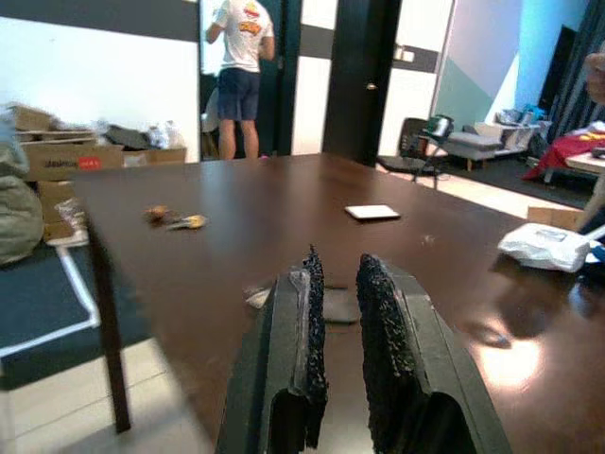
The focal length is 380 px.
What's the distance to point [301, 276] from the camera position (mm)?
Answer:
92 mm.
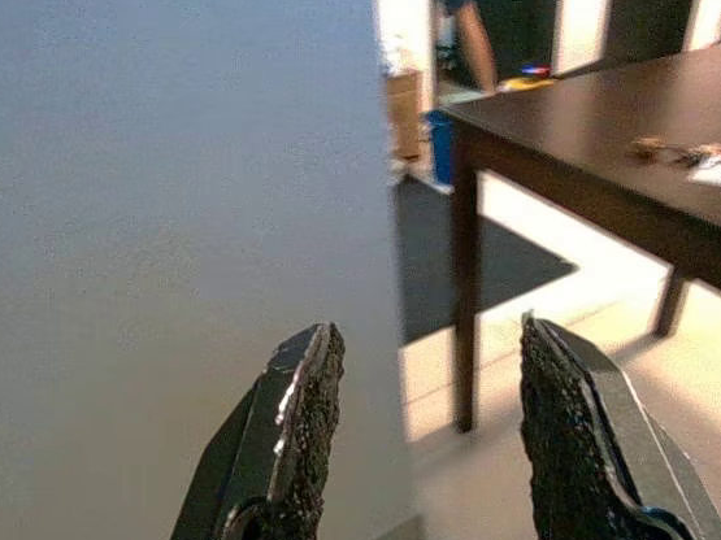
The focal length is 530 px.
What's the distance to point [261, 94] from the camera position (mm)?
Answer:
392 mm.
